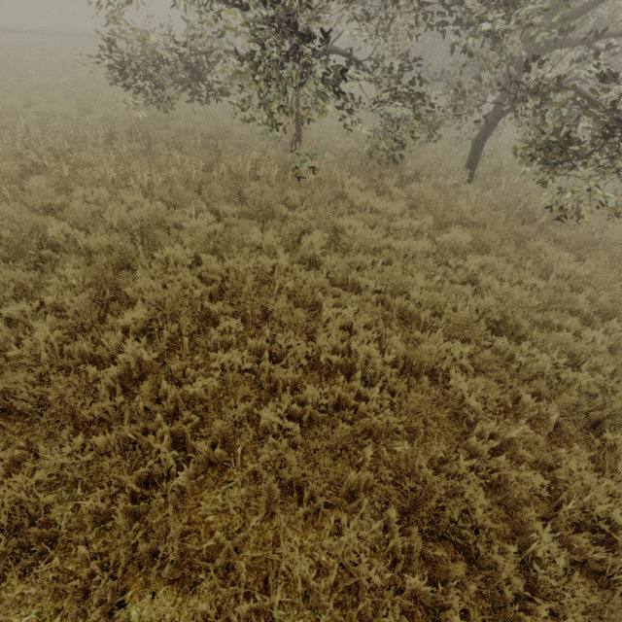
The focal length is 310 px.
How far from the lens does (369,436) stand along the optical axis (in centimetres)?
372

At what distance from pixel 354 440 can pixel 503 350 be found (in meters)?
2.93

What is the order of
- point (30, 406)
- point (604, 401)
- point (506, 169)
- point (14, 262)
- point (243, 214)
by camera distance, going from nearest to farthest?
point (30, 406)
point (604, 401)
point (14, 262)
point (243, 214)
point (506, 169)

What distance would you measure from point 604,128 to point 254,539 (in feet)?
32.0

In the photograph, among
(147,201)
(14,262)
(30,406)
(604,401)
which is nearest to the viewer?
(30,406)

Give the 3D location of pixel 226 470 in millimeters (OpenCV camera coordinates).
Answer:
(-898, 1707, 3320)

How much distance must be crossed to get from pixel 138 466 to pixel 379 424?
254cm

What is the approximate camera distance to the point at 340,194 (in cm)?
899

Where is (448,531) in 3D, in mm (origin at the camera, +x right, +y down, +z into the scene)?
(1280, 2049, 2895)

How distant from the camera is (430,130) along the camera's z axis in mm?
8852

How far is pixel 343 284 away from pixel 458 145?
12.6m

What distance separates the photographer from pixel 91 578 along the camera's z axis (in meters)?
2.49

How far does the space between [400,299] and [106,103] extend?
14.3 m

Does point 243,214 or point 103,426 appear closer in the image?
point 103,426

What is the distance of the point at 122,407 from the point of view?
11.5ft

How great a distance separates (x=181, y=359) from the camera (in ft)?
14.2

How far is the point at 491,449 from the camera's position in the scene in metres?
3.85

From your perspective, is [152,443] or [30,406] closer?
[152,443]

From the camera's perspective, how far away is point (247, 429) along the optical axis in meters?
3.69

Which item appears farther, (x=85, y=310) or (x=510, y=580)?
(x=85, y=310)

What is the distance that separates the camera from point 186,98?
1522 cm

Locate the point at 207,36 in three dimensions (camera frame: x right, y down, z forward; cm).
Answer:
(-266, -706, 800)

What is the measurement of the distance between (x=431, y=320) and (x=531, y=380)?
5.45 ft
